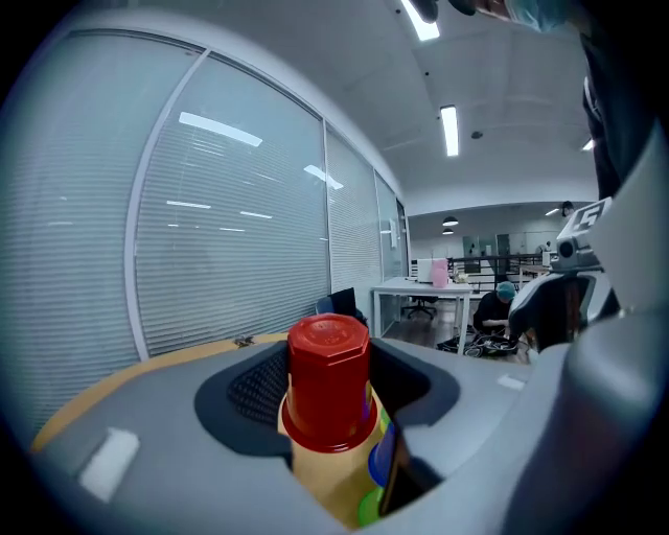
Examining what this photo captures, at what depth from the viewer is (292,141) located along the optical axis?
2.917 feet

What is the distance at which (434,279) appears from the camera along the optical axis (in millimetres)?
1364

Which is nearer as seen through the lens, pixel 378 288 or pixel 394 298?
pixel 378 288

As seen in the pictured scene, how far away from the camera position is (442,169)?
2.99 meters

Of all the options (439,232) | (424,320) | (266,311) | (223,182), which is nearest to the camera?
(223,182)

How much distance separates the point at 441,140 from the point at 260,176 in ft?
11.71

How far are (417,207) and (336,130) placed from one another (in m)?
3.04

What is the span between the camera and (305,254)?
98.0 cm

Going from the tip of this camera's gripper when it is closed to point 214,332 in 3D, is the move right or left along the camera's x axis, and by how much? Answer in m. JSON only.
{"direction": "left", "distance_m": 0.492}

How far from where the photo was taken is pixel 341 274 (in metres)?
1.27

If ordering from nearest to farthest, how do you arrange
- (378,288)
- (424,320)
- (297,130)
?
(297,130) → (378,288) → (424,320)

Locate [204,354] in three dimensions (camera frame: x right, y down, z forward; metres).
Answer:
(-0.435, 0.306, 0.414)

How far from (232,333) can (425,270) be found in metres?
1.78

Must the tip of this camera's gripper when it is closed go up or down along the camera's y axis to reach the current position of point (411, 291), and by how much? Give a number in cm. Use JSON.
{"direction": "down", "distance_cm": 18.8}

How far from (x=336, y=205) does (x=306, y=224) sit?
0.40m

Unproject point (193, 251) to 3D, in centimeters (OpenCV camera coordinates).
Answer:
(-53.5, -5.8, 50.1)

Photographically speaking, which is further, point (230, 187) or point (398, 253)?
point (398, 253)

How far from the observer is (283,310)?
829 mm

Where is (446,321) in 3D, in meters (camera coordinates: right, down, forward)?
(1.963, 0.939, 2.243)

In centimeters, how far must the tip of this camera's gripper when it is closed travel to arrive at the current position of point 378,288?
164.2

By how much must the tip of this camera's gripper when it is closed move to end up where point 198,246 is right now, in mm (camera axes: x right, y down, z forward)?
(-533, -133, 404)

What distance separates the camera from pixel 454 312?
2539mm

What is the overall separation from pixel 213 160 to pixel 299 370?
86.9 centimetres

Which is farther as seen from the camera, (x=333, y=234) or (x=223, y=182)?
(x=333, y=234)

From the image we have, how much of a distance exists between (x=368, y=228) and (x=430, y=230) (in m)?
3.14

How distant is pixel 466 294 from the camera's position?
3.602 feet

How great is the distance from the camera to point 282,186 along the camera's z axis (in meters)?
0.84
